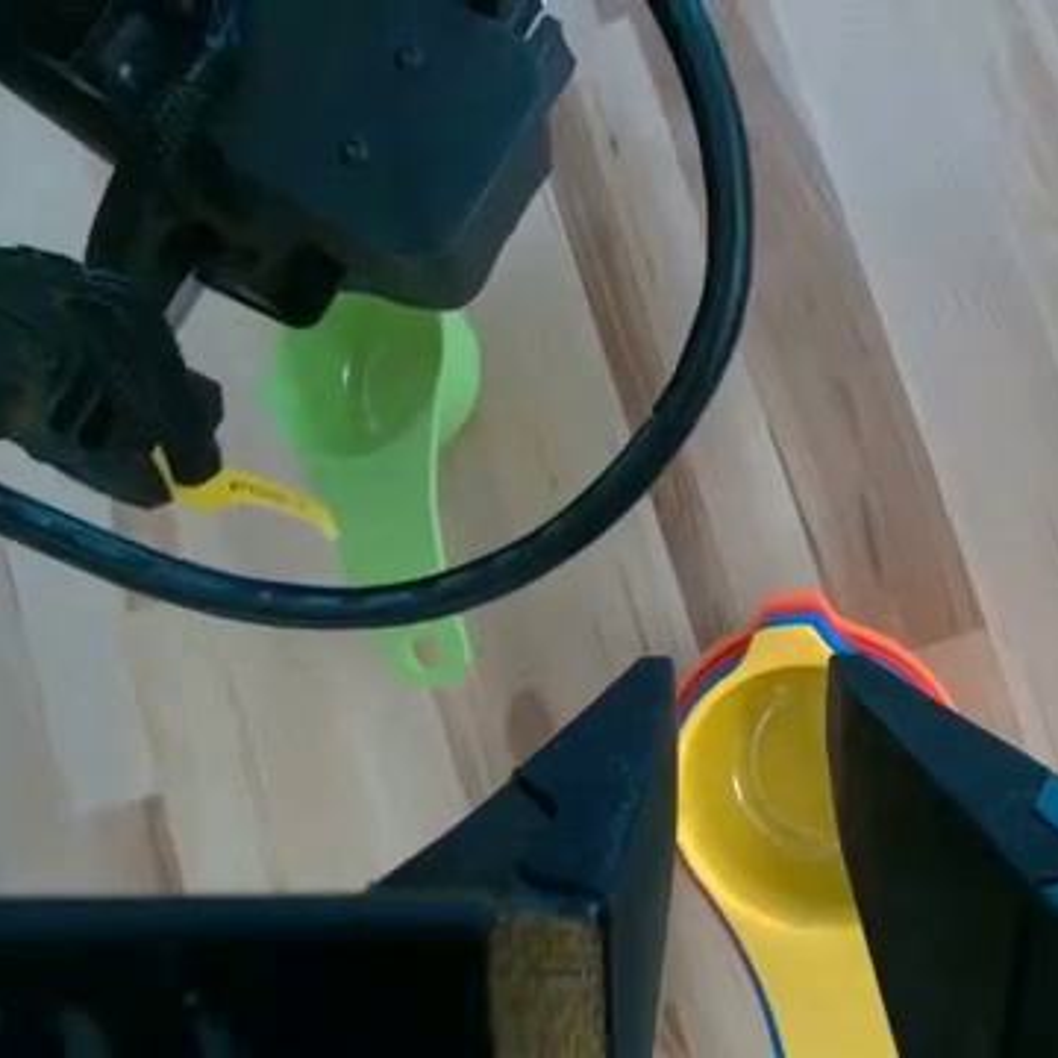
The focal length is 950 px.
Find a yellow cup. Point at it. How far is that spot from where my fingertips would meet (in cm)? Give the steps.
Where the fingertips would meet: at (762, 694), depth ≈ 10.9 cm
Yellow cup: at (765, 789), depth ≈ 25.9 cm
Ahead = object depth - fingertip depth = 25.9 - 10.9 = 15.0 cm
Right of the fingertips ≈ 1.6 cm
Down from the fingertips ≈ 5.1 cm
Total distance = √(ahead² + right² + down²) = √(15.0² + 1.6² + 5.1²) = 15.9 cm
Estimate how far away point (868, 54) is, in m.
0.301
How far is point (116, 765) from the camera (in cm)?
37.0
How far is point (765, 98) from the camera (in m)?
0.309
